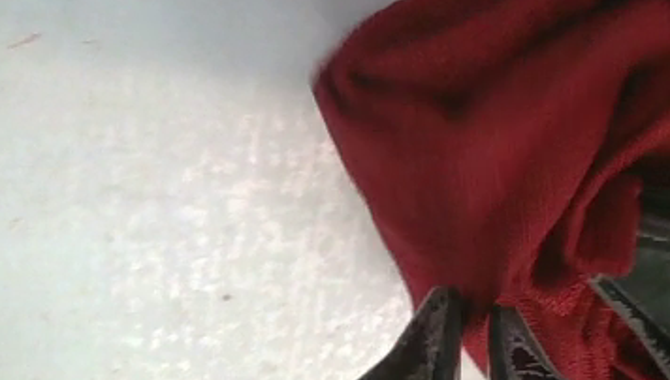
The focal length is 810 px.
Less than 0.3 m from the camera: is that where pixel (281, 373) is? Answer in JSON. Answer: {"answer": true}
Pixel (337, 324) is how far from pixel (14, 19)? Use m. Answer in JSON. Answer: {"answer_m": 0.095}
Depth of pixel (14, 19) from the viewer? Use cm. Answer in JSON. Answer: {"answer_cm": 14.1}
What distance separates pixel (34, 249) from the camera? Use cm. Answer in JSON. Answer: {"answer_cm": 16.7}
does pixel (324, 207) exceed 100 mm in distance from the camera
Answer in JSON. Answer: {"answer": true}
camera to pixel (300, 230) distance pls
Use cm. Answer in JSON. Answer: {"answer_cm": 17.6}
